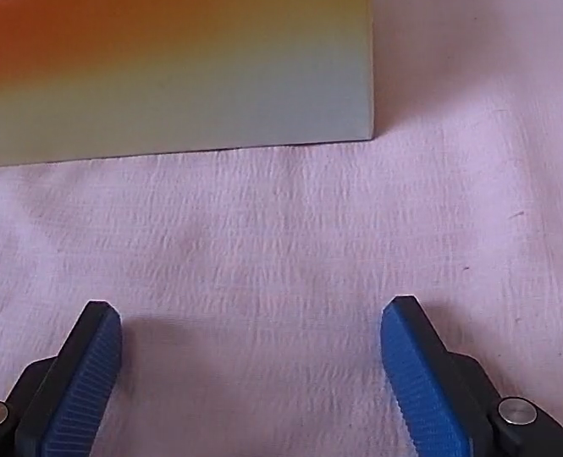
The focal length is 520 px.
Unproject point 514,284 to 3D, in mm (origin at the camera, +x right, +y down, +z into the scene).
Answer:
(55, 14, 115)

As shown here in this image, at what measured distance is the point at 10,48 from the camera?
0.397 feet

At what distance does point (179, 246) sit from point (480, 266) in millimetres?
77

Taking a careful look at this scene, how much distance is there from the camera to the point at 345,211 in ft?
0.443

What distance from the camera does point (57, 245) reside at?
142 mm

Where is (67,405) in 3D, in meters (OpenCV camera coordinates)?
(-0.035, 0.031, 0.079)

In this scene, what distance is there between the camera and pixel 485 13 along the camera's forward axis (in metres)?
0.173

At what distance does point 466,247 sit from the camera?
0.403ft

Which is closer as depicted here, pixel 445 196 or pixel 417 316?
pixel 417 316

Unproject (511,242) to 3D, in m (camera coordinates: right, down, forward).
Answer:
(0.057, 0.004, 0.121)

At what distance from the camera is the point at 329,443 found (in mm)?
102

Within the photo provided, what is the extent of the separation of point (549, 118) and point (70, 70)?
13.9 cm

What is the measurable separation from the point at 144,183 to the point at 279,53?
0.057 metres

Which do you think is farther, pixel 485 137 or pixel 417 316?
pixel 485 137

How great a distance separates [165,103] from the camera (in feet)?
0.454

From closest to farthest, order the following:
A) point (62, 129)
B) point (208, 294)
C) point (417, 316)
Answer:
point (417, 316) < point (208, 294) < point (62, 129)

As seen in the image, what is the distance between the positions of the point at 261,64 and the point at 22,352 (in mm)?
98

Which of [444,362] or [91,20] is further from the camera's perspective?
[91,20]

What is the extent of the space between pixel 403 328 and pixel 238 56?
0.076m

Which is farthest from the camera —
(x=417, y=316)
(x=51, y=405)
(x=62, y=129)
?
(x=62, y=129)

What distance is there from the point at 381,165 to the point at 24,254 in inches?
4.20

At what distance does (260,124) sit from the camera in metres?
0.145

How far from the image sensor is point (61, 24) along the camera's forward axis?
0.115 meters
